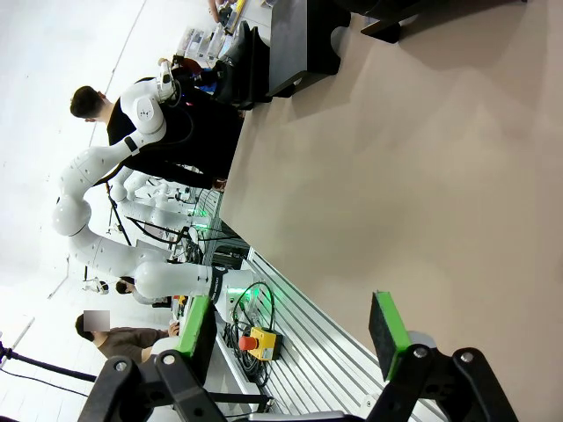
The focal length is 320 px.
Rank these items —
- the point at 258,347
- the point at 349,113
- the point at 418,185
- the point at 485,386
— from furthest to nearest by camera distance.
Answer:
the point at 258,347 > the point at 349,113 > the point at 418,185 > the point at 485,386

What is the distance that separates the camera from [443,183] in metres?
0.284

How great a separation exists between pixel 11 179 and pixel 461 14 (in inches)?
238.63

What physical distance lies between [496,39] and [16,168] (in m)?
6.041

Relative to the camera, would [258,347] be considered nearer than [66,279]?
Yes

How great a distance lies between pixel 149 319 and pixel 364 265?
4852 mm

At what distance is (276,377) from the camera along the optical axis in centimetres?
77.5

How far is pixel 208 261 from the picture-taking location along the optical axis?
7.068 ft

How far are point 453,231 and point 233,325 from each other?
0.886 meters

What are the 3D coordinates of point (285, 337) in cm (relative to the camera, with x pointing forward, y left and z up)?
(78.8, -0.9, -31.1)

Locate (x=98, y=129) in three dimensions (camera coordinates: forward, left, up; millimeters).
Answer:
(4456, 2992, 1426)

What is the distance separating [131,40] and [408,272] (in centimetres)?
575.9

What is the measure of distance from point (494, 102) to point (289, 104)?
567 mm

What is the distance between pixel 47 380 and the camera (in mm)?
2343

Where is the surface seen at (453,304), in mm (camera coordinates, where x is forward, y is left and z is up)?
(242, -149, -76)

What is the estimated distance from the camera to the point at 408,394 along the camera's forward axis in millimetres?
74

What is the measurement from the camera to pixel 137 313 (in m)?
4.488

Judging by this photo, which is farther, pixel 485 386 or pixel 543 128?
pixel 543 128

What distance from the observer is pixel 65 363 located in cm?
275.9

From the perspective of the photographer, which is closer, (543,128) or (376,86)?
(543,128)

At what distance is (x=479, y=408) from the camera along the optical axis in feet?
0.212

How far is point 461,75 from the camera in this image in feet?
0.909

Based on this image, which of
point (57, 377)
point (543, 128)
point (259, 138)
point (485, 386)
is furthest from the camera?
point (57, 377)
